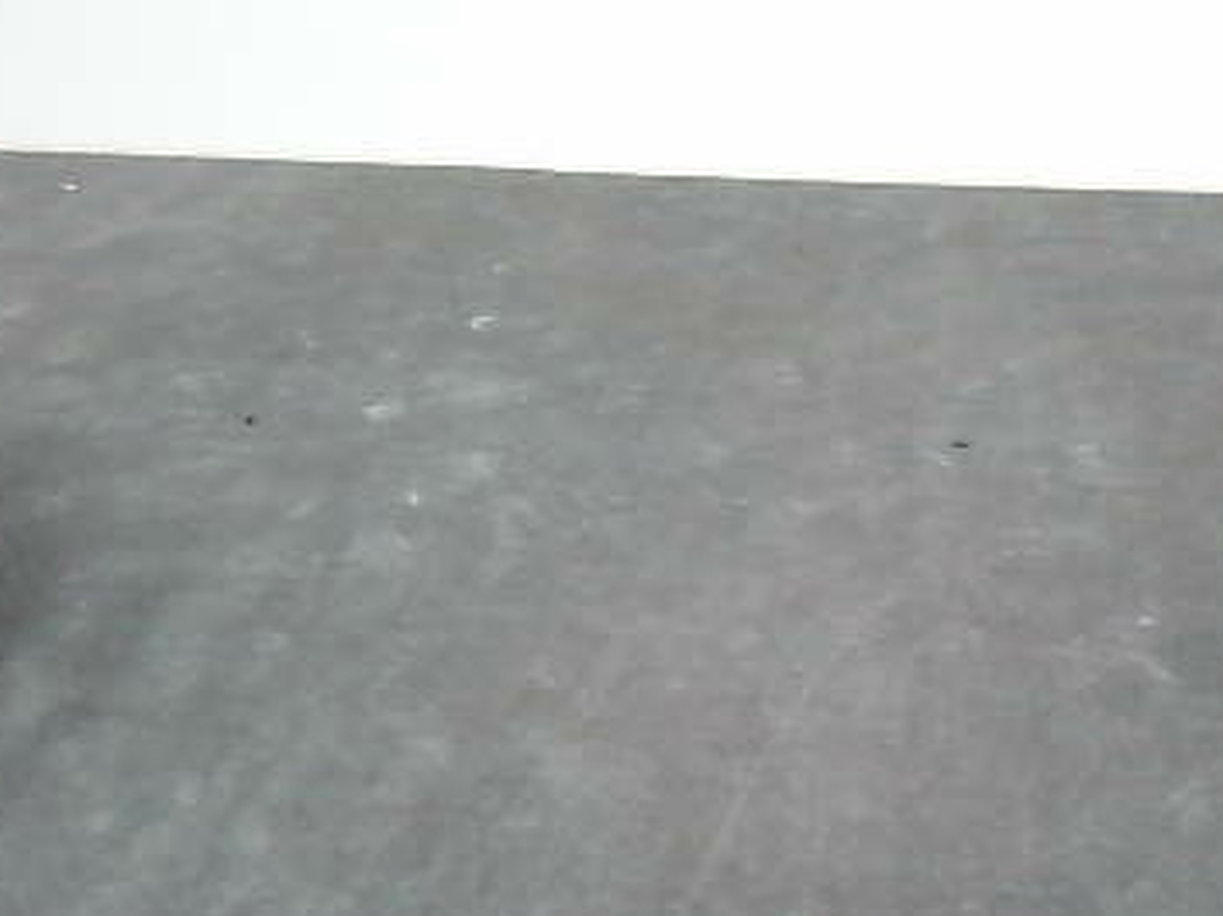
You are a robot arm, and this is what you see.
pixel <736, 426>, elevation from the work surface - 0.0 cm.
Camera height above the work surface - 21.0 cm.
